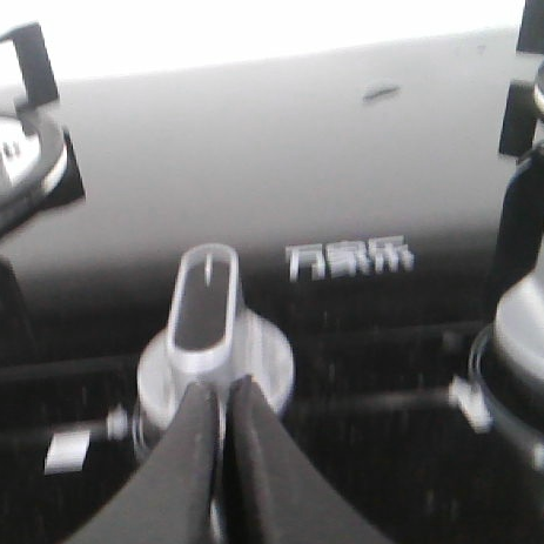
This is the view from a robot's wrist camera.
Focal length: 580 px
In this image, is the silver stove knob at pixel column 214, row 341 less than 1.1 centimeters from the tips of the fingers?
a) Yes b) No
b
